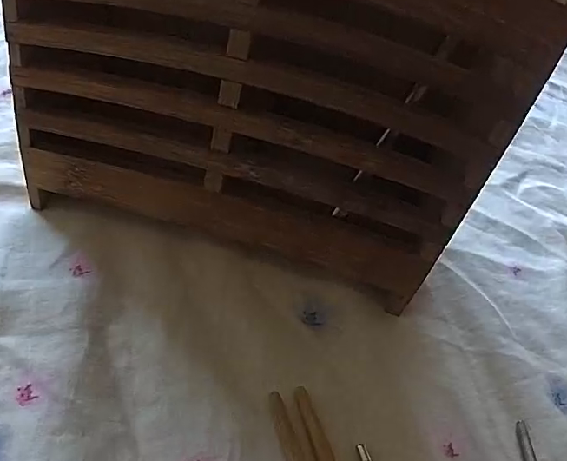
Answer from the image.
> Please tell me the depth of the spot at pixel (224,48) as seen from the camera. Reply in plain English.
From the lens, the spot at pixel (224,48) is about 13.4 centimeters away.
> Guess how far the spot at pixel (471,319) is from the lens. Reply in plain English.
Relative to the camera, the spot at pixel (471,319) sits at a depth of 18.7 centimeters.
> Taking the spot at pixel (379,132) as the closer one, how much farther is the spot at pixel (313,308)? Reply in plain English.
Compared with the spot at pixel (379,132), the spot at pixel (313,308) is farther from the lens by 3.0 centimeters.
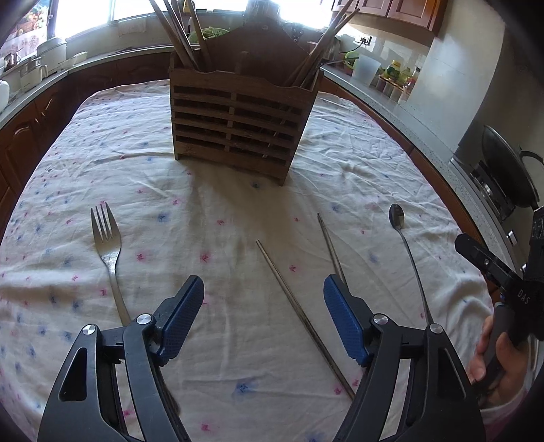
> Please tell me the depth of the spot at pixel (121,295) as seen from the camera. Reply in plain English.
From the lens, the spot at pixel (121,295) is about 13.2 centimeters away.
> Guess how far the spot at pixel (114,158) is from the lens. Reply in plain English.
Relative to the camera, the spot at pixel (114,158) sits at a depth of 22.0 centimeters.
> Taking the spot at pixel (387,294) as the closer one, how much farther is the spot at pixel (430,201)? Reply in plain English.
Compared with the spot at pixel (387,294), the spot at pixel (430,201) is farther from the lens by 13.5 centimeters.
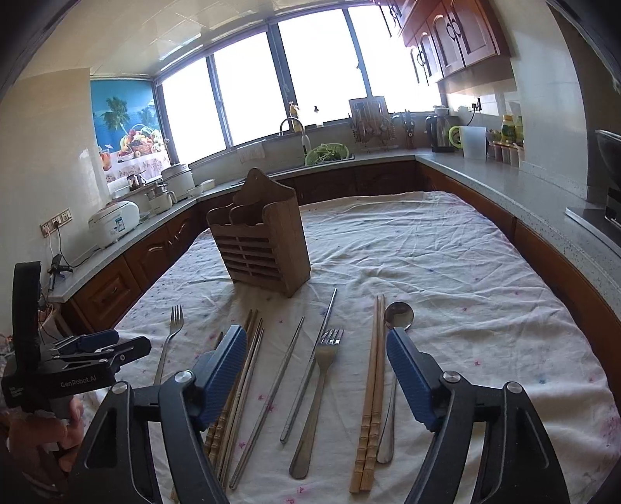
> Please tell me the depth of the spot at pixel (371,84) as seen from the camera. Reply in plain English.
From the lens, the spot at pixel (371,84) is about 151.1 centimeters away.
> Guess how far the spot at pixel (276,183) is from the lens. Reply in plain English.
Relative to the camera, the spot at pixel (276,183) sits at a depth of 33.7 centimeters.
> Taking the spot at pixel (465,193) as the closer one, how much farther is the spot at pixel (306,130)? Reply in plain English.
Compared with the spot at pixel (465,193), the spot at pixel (306,130) is farther from the lens by 103.2 centimeters.
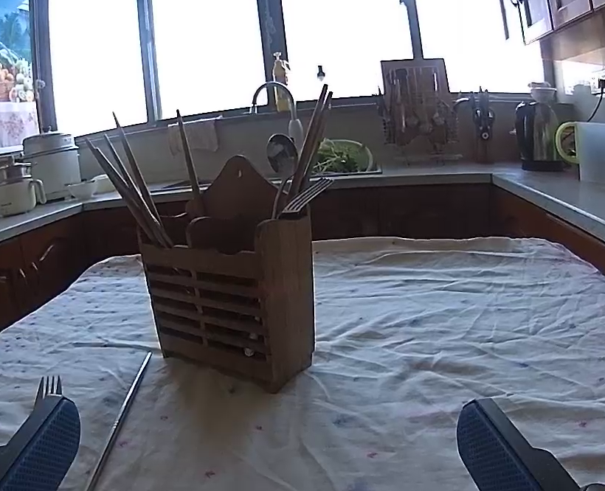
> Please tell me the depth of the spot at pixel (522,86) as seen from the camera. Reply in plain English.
From the lens, the spot at pixel (522,86) is about 186.5 centimeters away.
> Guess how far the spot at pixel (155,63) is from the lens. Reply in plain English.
Relative to the camera, the spot at pixel (155,63) sits at a depth of 214.1 centimeters.
